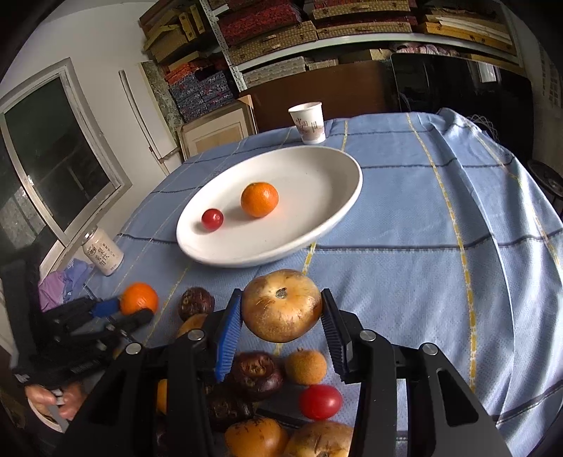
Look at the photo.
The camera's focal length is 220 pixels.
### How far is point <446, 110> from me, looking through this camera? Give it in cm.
36.7 cm, roughly.

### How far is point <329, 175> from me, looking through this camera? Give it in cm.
29.8 cm, roughly.

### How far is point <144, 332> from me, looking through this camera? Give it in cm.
20.9 cm, roughly.

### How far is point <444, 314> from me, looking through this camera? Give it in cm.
12.8 cm, roughly.

